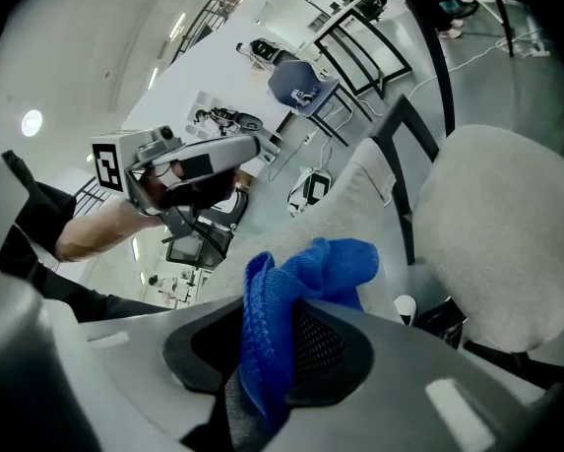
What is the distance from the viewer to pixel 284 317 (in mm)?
88

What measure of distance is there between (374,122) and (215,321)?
4.791 feet

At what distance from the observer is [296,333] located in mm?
87

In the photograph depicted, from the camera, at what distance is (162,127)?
13.0 cm

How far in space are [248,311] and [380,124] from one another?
0.308 meters

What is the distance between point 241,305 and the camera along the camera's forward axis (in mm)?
83

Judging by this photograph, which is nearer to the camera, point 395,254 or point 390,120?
point 390,120

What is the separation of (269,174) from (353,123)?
1.612 metres

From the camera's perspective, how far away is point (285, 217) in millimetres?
1630

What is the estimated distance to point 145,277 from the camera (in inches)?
108.93

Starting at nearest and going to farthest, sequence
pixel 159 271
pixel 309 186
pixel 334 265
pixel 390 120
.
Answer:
1. pixel 334 265
2. pixel 390 120
3. pixel 309 186
4. pixel 159 271

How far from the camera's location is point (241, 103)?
2.372 m

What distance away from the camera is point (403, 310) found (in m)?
0.469

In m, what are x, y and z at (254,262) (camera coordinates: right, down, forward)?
(-0.020, 0.026, 0.103)

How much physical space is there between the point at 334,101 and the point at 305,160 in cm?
87.8

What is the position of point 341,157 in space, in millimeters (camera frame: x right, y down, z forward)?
(503, -583, 1161)

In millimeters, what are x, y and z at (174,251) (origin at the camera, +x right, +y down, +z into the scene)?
(-1098, 262, 1306)

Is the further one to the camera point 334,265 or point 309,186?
point 309,186

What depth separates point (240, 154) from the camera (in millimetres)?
129

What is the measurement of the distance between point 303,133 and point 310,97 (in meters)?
0.987

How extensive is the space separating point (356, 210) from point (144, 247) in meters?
4.325

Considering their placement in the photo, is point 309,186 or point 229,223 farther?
point 229,223

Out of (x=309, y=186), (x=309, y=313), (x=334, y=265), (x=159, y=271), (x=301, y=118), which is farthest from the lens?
(x=159, y=271)
